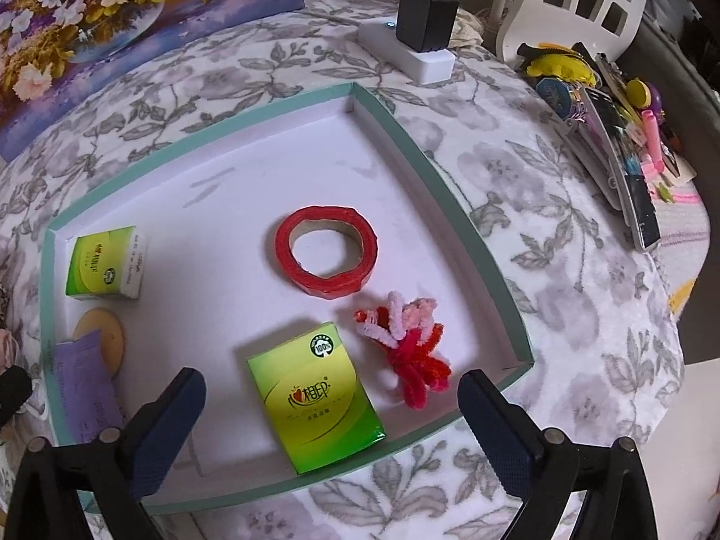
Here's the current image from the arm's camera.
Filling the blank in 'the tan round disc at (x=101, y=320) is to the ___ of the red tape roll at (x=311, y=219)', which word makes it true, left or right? Left.
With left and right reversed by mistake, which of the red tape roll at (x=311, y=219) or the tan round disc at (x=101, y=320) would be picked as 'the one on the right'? The tan round disc.
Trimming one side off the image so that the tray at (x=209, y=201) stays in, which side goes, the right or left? Right.
